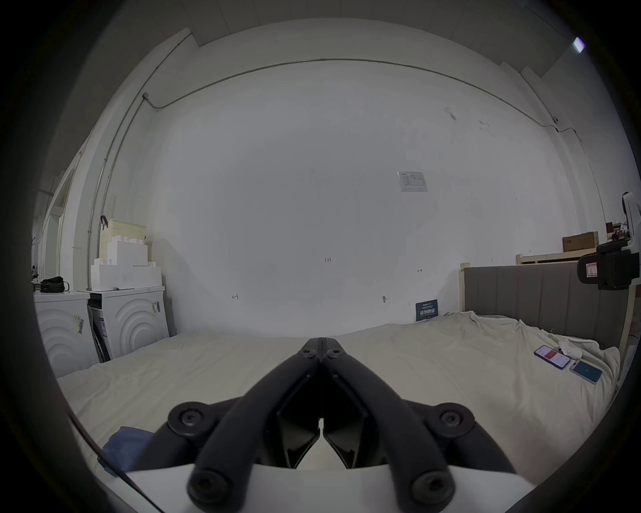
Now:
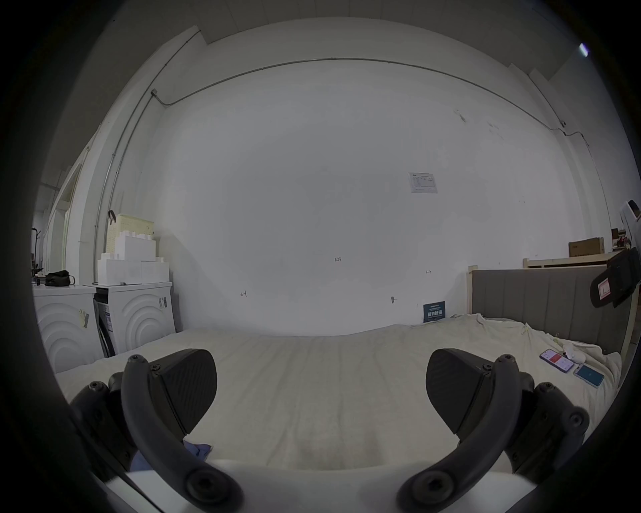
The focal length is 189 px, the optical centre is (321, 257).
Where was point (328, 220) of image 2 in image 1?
[317, 221]
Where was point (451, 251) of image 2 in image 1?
[443, 249]
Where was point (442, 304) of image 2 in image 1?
[434, 302]
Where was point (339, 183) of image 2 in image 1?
[328, 184]
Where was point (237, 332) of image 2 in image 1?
[230, 335]
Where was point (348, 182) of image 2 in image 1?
[337, 183]
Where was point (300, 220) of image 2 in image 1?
[289, 221]
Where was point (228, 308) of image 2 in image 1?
[220, 311]
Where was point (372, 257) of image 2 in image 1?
[362, 257]
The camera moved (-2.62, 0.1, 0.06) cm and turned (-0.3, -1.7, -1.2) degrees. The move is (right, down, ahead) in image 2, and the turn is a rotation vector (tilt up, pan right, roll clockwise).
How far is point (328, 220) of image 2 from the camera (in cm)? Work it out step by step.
Match in image 1: (317, 221)
Lens distortion: small
Without the rotation = (317, 221) rotated by (0.3, 1.7, 1.2) degrees = (323, 220)
Shift in x = 323 - 328 = -5 px, too small to triangulate
Depth by eye ~ 119.6 cm
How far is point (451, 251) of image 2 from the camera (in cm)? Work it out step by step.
Match in image 1: (443, 249)
Lens distortion: too large to triangulate
Depth by eye ~ 113.1 cm
